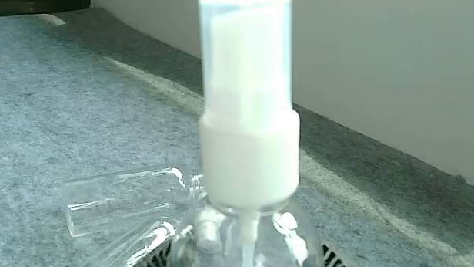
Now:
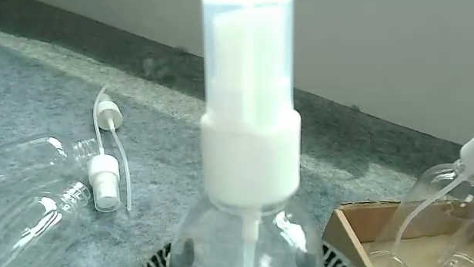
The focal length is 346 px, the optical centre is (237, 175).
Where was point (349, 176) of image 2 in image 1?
[453, 251]
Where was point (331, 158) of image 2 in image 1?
[432, 228]
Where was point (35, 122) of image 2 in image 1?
[156, 150]
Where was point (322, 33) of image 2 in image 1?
[434, 99]
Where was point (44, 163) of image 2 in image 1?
[160, 189]
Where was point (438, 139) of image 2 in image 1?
out of view
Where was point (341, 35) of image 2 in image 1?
[455, 103]
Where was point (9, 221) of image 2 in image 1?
[128, 237]
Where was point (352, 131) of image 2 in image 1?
[456, 203]
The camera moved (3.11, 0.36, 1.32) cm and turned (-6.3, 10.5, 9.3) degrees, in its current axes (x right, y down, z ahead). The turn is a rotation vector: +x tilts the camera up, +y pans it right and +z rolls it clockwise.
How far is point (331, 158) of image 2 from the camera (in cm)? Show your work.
Match in image 1: (432, 228)
Lens distortion: small
Corrected for the turn = (432, 228) rotated by (6.3, -10.5, -9.3) degrees = (357, 162)
Shift in x = 357 - 331 = 26 px
Pixels from centre = 357 - 237 = 120 px
Depth = (focal length · move right - pixels from centre · move ahead) / shift = (346 · 3.11 - 120 · 1.32) / 26 = (1076.06 - 158.4) / 26 = 917.66 / 26 = 35.3 cm
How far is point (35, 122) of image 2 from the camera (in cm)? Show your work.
Match in image 1: (156, 150)
Lens distortion: small
Corrected for the turn = (156, 150) rotated by (6.3, -10.5, -9.3) degrees = (77, 128)
Shift in x = 77 - 35 = 42 px
Pixels from centre = 77 - 237 = -160 px
Depth = (focal length · move right - pixels from centre · move ahead) / shift = (346 · 3.11 - (-160) · 1.32) / 42 = (1076.06 - (-211.2)) / 42 = 1287.26 / 42 = 30.6 cm
